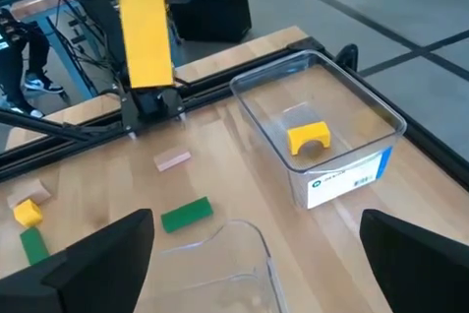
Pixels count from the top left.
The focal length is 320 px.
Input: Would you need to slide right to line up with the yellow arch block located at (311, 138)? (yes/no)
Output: Yes
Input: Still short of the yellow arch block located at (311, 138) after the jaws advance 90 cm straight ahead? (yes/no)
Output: No
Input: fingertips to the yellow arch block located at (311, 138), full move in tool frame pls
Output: 12.2 cm to the right, then 6.7 cm down, then 38.1 cm forward
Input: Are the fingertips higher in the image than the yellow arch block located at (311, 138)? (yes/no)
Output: No
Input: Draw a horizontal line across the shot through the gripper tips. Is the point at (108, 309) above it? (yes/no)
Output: No
